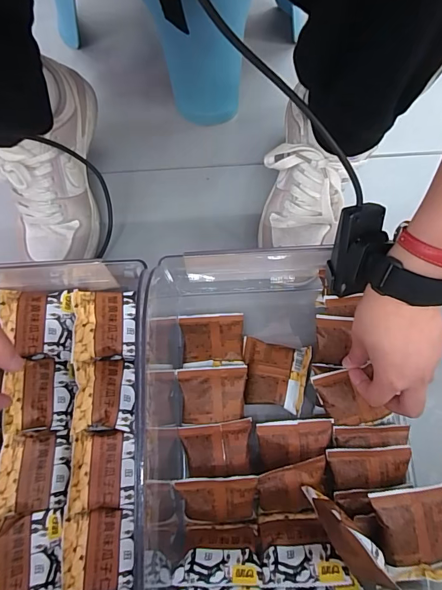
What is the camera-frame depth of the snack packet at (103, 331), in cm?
36.1
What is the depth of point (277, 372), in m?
0.376
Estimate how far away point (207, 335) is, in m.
0.394
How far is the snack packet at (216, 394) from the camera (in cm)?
37.2
